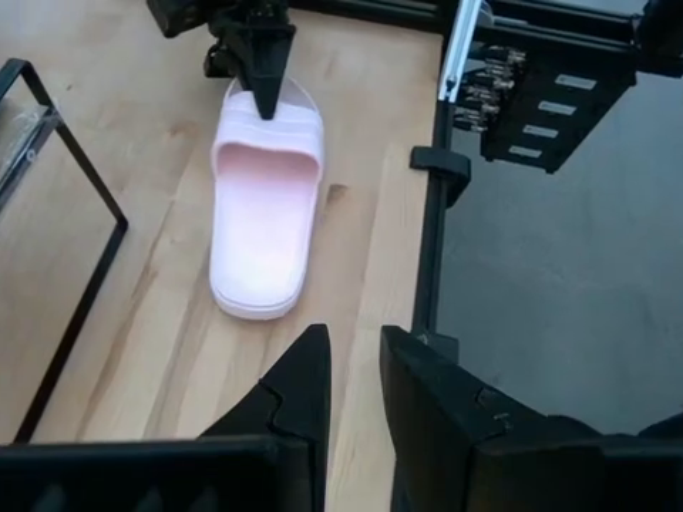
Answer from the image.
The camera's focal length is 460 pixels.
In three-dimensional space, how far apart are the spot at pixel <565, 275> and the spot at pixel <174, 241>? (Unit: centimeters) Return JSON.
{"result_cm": 117.9}
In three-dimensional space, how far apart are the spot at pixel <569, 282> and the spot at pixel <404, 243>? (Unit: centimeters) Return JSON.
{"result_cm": 102.9}
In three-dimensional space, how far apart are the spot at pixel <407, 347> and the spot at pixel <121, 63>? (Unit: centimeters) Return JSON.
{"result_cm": 53.9}
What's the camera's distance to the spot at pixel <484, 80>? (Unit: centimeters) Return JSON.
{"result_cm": 61.2}
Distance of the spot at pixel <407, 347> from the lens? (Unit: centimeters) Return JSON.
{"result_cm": 9.2}
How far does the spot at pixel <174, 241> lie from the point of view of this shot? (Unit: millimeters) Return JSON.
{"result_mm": 406}
